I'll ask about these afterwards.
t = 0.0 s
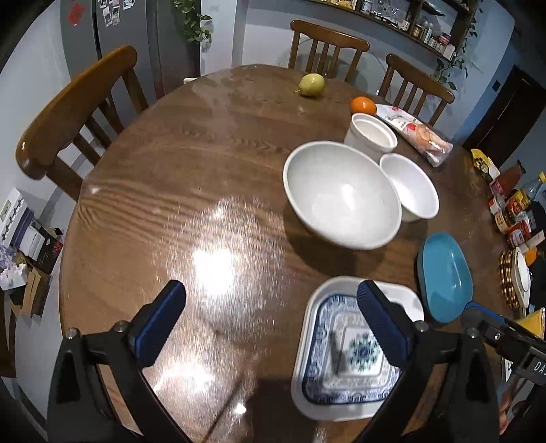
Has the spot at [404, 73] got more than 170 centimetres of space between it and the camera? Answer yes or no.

No.

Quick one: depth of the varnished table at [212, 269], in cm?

About 20.5 centimetres.

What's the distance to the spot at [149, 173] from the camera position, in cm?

About 25.4 centimetres.

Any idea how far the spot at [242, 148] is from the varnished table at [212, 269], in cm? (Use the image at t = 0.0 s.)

About 18.6 centimetres.

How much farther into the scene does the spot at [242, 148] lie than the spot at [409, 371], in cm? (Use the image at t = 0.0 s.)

About 25.6 centimetres.

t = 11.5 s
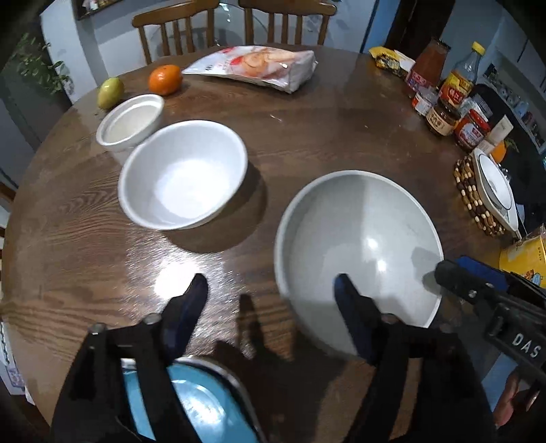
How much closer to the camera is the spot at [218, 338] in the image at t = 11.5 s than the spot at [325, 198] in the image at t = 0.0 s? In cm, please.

11.7 centimetres.

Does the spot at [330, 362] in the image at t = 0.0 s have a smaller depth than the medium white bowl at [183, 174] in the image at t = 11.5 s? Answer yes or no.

Yes.

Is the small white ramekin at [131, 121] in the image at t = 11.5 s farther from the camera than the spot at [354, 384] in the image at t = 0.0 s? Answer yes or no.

Yes.

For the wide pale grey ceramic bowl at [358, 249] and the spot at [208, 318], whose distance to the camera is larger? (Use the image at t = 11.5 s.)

The wide pale grey ceramic bowl at [358, 249].

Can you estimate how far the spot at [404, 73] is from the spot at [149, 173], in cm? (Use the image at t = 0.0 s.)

About 118.4 centimetres.

